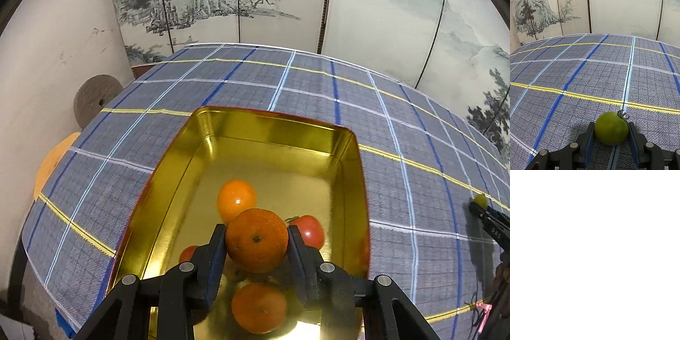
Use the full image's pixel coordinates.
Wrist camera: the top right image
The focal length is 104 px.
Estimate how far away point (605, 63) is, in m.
0.222
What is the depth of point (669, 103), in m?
0.150
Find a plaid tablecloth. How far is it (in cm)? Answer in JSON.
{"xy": [645, 78], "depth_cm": 18.8}
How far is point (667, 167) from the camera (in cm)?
9.0
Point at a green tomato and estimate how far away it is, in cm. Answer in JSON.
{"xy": [610, 130], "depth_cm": 9.5}
